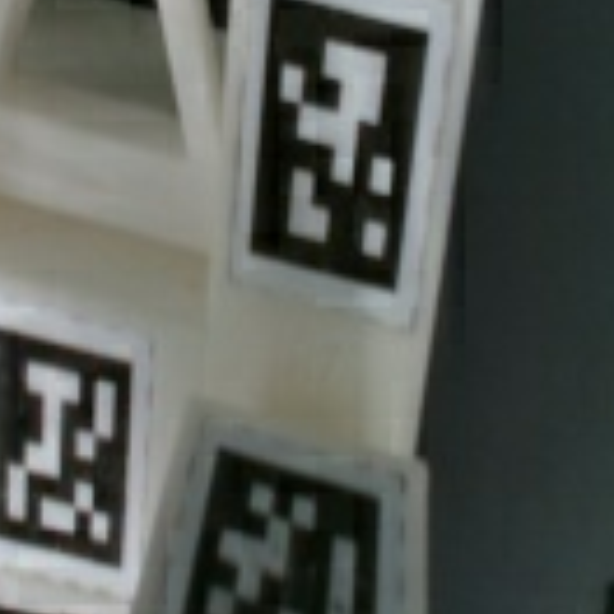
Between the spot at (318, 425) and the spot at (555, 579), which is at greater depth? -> The farther one is the spot at (555, 579).
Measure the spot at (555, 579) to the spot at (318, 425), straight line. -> roughly 149 millimeters
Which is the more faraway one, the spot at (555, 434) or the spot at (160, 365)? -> The spot at (555, 434), by depth.
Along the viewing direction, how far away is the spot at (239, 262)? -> 101 millimeters.
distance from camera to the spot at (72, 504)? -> Its depth is about 110 millimeters.
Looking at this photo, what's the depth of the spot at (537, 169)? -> 201 millimeters, roughly.
